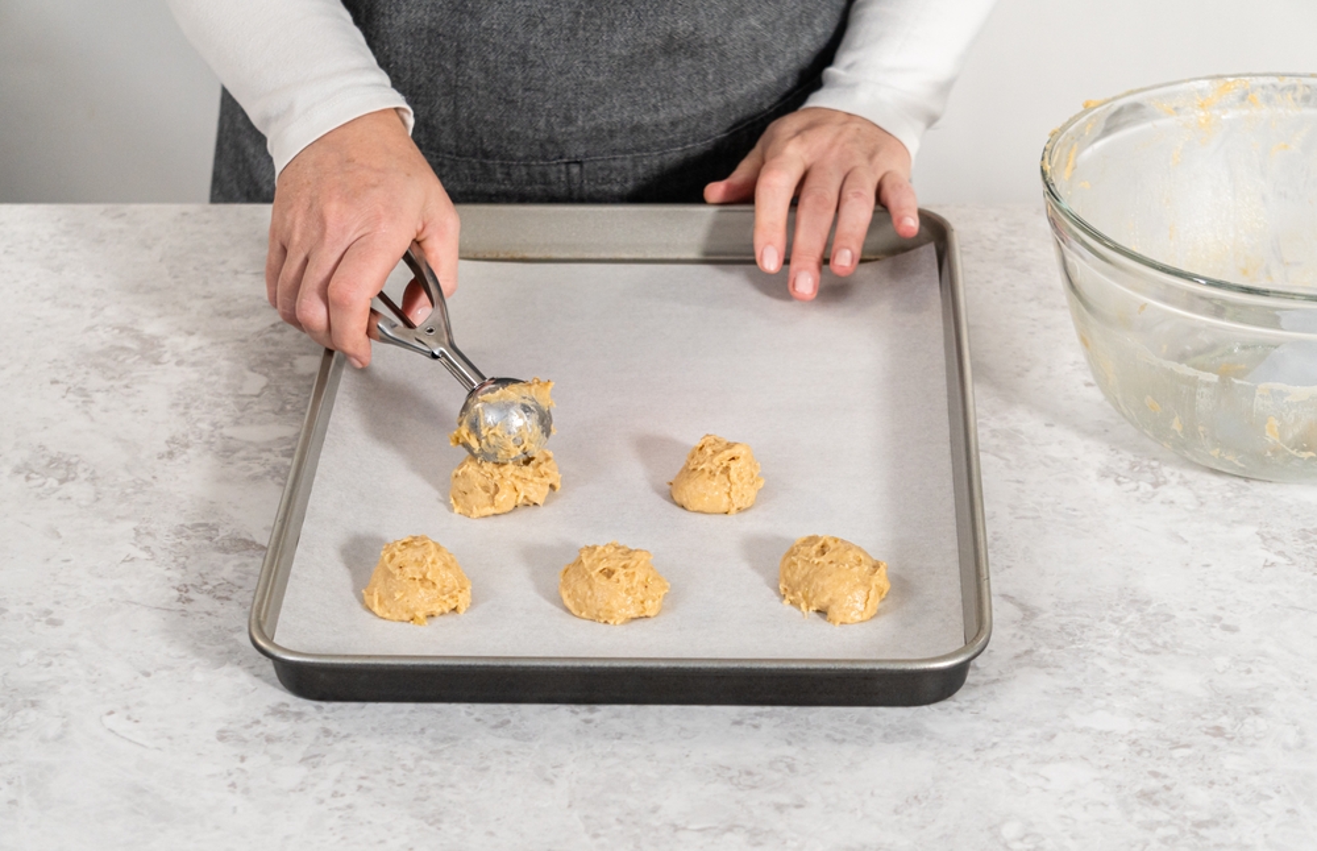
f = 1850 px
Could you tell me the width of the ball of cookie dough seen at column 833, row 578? The ball of cookie dough seen at column 833, row 578: about 5.0 cm.
